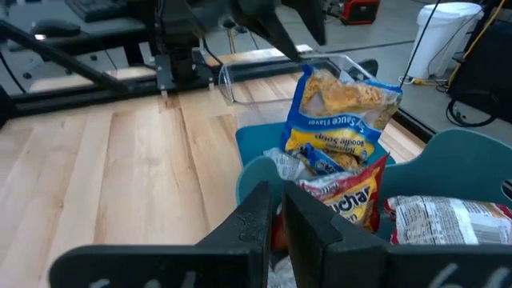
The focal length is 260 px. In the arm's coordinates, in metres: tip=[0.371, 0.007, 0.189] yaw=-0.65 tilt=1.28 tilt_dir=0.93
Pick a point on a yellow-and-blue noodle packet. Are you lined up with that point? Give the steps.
Yellow-and-blue noodle packet: at (340, 112)
Where the gripper would land if lowered straight down: below the image
Error right in the image ≈ 0.087 m
Error up in the image ≈ 0.189 m
Image right, in the arm's axes = (cos(yaw), sin(yaw)) = (cos(-0.65), sin(-0.65)) = (0.796, -0.605)
Image up, in the arm's axes = (-sin(yaw), cos(yaw)) = (0.605, 0.796)
Move = error right × image right + error up × image up = 0.087 × (0.796, -0.605) + 0.189 × (0.605, 0.796) = (0.184, 0.098) m
Goal = tip + move = (0.371, 0.007) + (0.184, 0.098) = (0.555, 0.105) m
Distance to move = √(0.184² + 0.098²) = 0.208 m
Lined up (within 0.02 m)? 0.208 ≥ 0.02, so no
